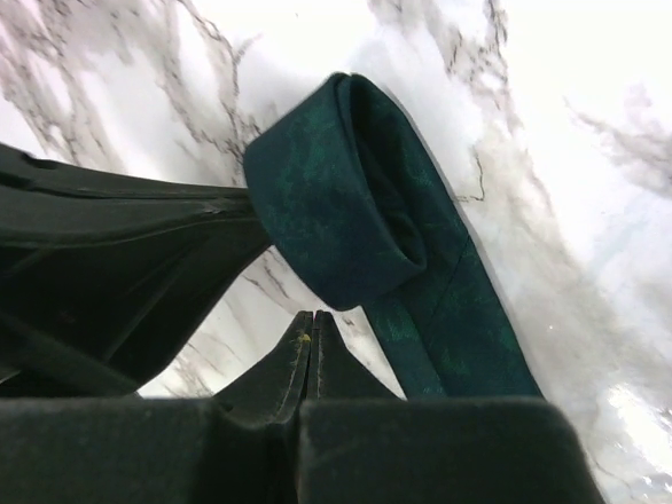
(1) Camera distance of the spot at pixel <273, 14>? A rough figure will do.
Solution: ~0.17 meters
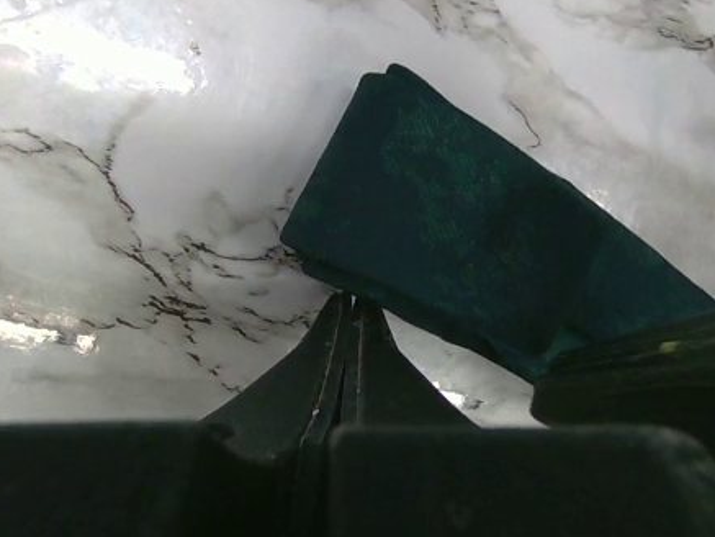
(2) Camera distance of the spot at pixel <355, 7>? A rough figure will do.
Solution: ~0.15 meters
